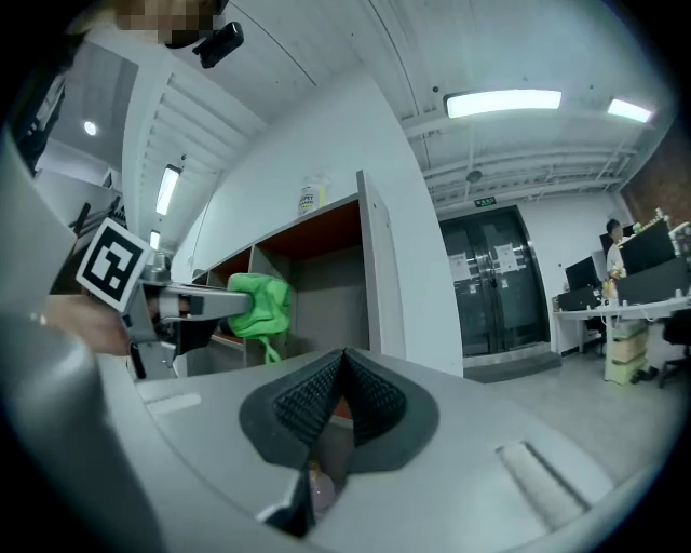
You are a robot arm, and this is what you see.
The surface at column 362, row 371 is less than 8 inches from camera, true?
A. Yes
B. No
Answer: A
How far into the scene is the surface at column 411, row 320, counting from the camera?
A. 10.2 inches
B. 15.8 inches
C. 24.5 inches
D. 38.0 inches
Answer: A
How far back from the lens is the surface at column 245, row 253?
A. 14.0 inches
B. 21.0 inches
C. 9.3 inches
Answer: A
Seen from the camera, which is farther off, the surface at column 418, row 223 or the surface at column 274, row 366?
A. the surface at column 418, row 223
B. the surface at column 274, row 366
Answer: A
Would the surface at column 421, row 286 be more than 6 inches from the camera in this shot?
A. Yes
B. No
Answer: A
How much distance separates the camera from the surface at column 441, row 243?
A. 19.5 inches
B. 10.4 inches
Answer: B
